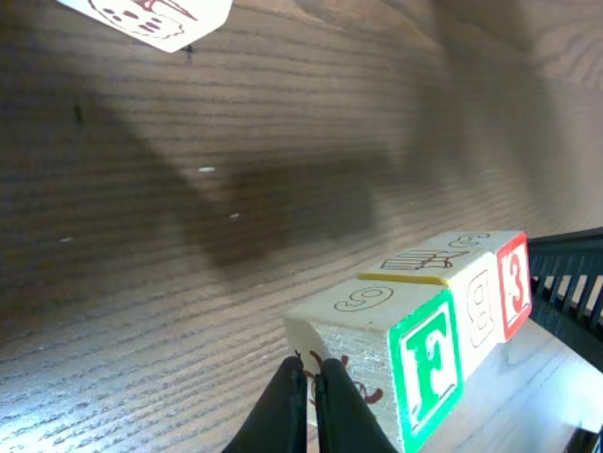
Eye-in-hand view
[INFO] depth separation the spot at (250, 359) to the spot at (578, 382) (millimeters): 320
[INFO] lens-to-spot at (489, 445) distance (millimeters): 299
[INFO] farther target (the spot at (559, 282), the spot at (535, 214)): spot at (535, 214)
